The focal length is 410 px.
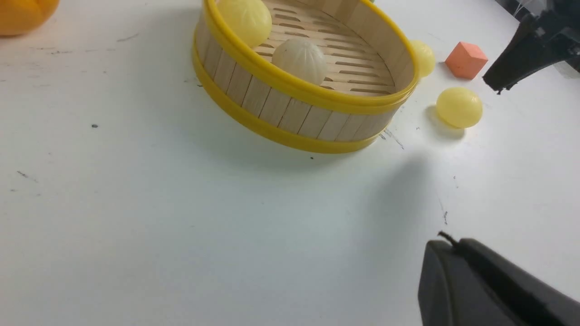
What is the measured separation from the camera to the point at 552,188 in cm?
49.2

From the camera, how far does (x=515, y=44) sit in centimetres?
39.4

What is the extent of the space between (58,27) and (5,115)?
113 millimetres

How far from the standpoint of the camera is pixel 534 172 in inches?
19.65

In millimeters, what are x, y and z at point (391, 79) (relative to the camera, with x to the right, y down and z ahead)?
(111, -100, 460)

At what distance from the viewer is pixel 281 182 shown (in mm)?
341

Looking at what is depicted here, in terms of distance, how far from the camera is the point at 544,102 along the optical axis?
65.0cm

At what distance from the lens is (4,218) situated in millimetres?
244

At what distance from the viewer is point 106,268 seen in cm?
24.7

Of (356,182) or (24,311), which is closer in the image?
(24,311)

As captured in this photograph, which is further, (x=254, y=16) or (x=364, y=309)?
(x=254, y=16)

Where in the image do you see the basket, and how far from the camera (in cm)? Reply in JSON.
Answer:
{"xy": [290, 113], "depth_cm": 34.8}

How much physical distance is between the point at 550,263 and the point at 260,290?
0.302 m

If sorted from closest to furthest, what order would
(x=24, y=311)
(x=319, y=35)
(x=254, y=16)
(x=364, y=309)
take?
1. (x=24, y=311)
2. (x=364, y=309)
3. (x=254, y=16)
4. (x=319, y=35)

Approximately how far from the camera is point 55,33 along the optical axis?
35.5cm

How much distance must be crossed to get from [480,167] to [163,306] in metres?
0.373

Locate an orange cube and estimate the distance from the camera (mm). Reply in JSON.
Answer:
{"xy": [466, 60], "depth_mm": 570}

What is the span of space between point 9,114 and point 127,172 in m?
0.091

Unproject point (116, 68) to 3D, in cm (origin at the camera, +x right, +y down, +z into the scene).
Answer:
(-15.2, -8.6, 35.5)
